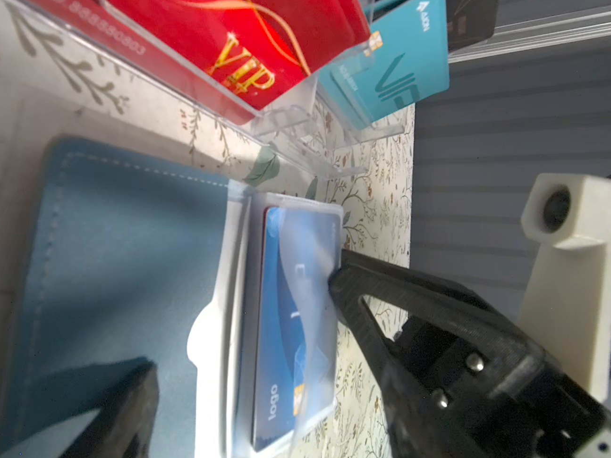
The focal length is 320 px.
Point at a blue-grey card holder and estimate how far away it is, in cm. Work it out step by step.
Location: (127, 238)
Endpoints: (17, 306), (188, 338)
Span in pixels = sqrt((188 - 17)^2 + (338 - 306)^2) = 174 px
True span ≈ 4.8 cm
Distance from the camera = focal length * true span / span in pixels = 320 * 4.8 / 174 = 8.8 cm
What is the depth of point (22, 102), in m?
0.071
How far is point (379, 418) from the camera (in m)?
0.408
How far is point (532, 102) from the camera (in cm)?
61.0
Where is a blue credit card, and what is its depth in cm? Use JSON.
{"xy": [310, 229], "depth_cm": 14.3}
